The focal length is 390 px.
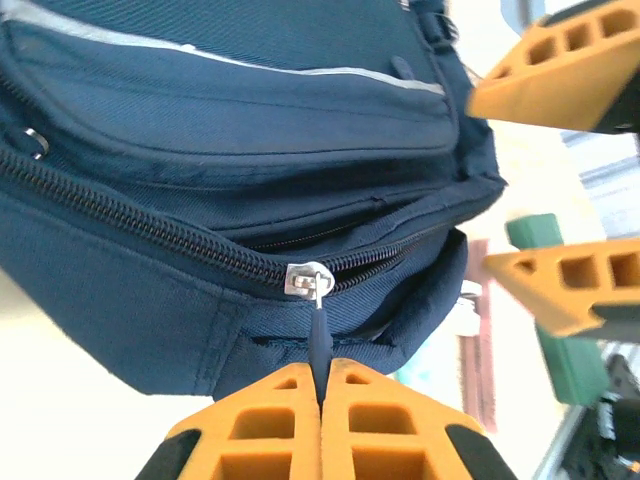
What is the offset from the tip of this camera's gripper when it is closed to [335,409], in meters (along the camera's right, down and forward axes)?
(0.003, -0.004, -0.025)

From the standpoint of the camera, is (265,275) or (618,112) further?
(618,112)

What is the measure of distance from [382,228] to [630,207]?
0.629 metres

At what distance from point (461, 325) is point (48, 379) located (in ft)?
0.898

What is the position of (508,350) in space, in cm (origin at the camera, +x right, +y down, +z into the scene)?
(16.3, 9.6, 32.8)

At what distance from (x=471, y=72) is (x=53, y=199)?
48.4 cm

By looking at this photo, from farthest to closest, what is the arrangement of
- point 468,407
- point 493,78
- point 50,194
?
1. point 468,407
2. point 493,78
3. point 50,194

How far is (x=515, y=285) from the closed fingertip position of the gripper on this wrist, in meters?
0.082

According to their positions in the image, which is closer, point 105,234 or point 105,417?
point 105,234

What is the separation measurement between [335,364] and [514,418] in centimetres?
33.3

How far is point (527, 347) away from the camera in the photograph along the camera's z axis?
0.391 metres

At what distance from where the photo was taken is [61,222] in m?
0.119

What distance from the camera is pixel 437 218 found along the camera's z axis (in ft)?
0.573

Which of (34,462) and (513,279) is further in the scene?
(34,462)

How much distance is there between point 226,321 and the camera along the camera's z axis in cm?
13.8

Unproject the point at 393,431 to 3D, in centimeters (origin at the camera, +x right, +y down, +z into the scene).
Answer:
(1.5, 3.6, 7.2)

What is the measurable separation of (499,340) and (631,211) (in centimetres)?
44.9

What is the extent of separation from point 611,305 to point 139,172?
0.162 m

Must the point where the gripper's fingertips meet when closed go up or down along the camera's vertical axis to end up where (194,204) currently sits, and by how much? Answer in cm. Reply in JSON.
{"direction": "up", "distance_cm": 4.7}

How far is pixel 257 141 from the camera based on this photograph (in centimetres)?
16.4

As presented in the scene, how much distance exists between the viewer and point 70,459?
172 millimetres

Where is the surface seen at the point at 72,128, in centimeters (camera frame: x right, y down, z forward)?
(-8.2, -3.7, 13.1)

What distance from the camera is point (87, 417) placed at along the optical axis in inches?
7.04

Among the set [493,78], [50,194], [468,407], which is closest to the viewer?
[50,194]

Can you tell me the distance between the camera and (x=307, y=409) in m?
0.069

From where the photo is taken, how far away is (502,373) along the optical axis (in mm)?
313

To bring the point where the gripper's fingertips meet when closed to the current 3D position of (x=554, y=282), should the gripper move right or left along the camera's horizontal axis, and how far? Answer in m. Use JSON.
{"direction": "right", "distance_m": 0.076}
